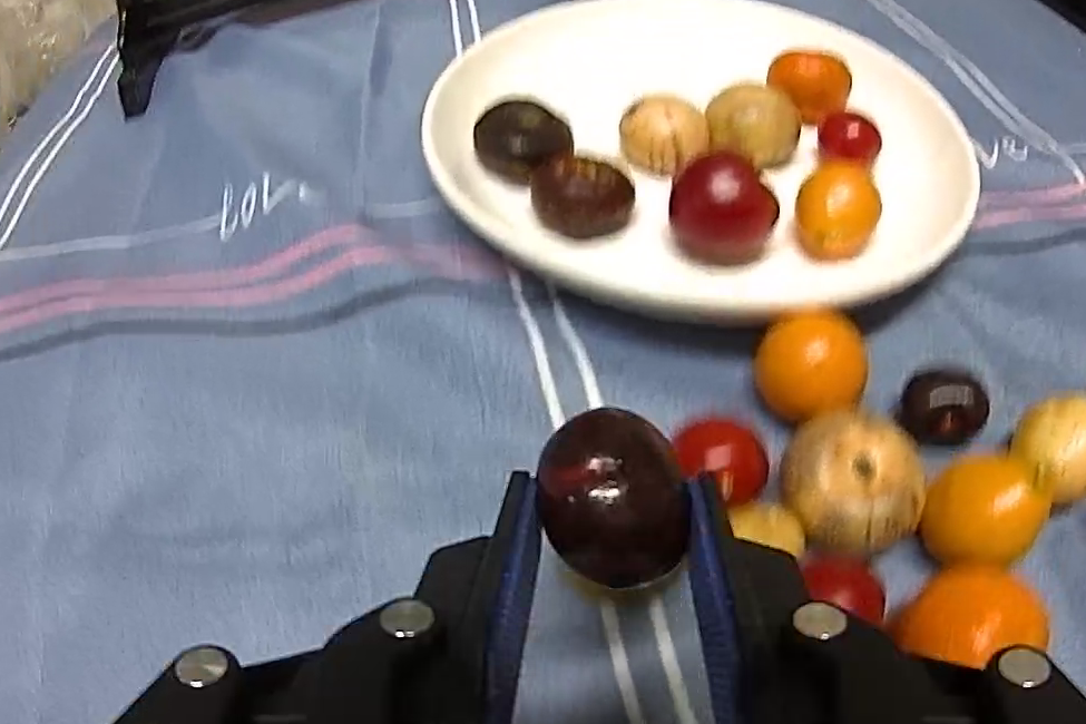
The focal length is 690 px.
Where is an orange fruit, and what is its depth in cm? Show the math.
Position in the image: (810, 365)
Opposite edges: (755, 381), (864, 346)
Span in the image = sqrt((864 - 755)^2 + (381 - 346)^2) = 114 px
Real span ≈ 3.7 cm
Distance from the camera = focal length * real span / span in the image = 690 * 3.7 / 114 = 22.4 cm
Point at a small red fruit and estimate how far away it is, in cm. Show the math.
Position in the image: (723, 451)
Opposite edges: (682, 427), (764, 486)
Span in the image = sqrt((764 - 682)^2 + (486 - 427)^2) = 101 px
Real span ≈ 2.9 cm
Distance from the camera = focal length * real span / span in the image = 690 * 2.9 / 101 = 19.8 cm
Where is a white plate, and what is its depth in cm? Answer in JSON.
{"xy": [587, 58], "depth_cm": 36.3}
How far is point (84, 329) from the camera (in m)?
0.23
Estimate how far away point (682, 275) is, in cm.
26.3
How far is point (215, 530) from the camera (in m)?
0.19
